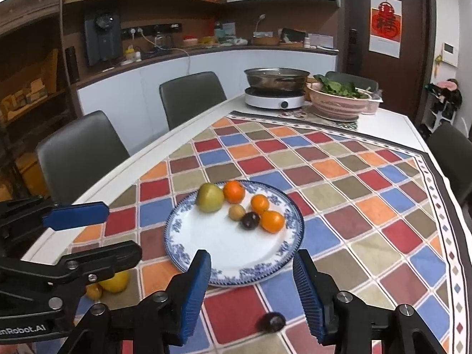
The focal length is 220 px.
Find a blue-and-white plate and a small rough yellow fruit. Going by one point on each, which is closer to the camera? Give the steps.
Blue-and-white plate: pixel (243, 256), depth ≈ 29.8 cm
Small rough yellow fruit: pixel (116, 284), depth ≈ 23.3 cm
Compare the depths: 23.3 < 29.8
Answer: small rough yellow fruit
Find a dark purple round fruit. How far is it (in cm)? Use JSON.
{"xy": [251, 220], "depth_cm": 32.6}
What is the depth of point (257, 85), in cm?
76.8
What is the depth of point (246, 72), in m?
0.78
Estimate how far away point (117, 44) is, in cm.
97.4
